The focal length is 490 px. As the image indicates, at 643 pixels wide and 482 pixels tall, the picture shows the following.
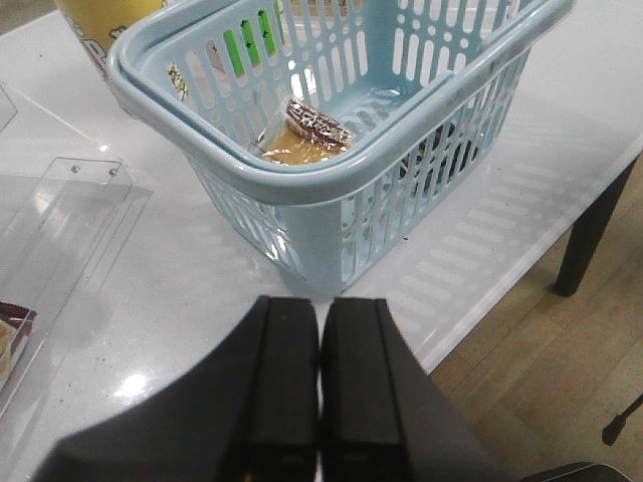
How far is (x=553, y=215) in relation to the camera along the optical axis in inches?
17.70

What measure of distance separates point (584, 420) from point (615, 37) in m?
0.85

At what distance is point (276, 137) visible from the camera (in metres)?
0.44

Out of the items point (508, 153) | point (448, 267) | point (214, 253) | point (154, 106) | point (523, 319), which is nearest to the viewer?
point (154, 106)

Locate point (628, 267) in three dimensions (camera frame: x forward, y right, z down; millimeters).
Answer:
(1304, 803, 129)

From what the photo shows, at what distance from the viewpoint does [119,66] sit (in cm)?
33.7

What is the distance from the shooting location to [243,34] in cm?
43.4

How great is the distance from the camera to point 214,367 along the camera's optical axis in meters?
0.08

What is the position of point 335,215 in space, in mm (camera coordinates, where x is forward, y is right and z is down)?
(312, 8, -2)

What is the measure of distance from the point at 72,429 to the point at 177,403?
371mm

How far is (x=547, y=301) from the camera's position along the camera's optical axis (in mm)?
1271

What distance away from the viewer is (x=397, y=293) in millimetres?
417

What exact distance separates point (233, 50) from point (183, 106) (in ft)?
0.47

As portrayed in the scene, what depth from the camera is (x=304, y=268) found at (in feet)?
1.23

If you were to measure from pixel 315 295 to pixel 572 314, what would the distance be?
1.05 m

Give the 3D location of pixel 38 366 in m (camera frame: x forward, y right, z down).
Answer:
(0.411, -0.235, 0.122)

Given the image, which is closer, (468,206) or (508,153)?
(468,206)

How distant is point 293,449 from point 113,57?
1.116 ft

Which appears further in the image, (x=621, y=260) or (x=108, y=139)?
(x=621, y=260)

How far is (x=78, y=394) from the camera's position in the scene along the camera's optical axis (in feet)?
1.29

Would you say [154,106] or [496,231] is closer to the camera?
[154,106]

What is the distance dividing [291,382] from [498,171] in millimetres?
449

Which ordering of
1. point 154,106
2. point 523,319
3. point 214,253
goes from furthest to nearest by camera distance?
point 523,319 > point 214,253 > point 154,106
